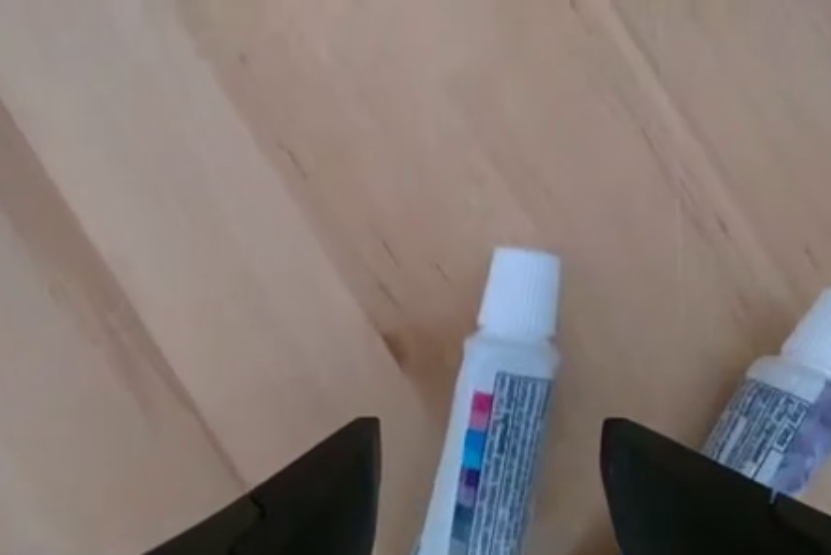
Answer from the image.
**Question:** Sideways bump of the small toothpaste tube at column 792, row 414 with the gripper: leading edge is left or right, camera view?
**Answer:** right

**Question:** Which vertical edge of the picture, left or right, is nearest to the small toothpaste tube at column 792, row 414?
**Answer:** right

